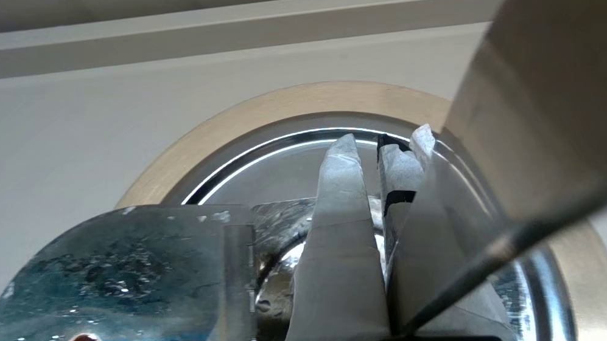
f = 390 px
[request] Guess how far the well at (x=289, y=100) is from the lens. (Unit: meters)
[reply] 0.246 m
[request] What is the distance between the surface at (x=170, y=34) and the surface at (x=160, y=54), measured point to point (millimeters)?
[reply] 21 mm
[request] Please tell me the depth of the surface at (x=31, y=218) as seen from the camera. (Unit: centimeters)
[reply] 23.8 cm
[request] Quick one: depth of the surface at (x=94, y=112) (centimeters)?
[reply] 26.5 cm
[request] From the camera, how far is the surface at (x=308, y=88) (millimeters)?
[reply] 248 mm
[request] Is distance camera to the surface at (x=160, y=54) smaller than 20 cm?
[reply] no
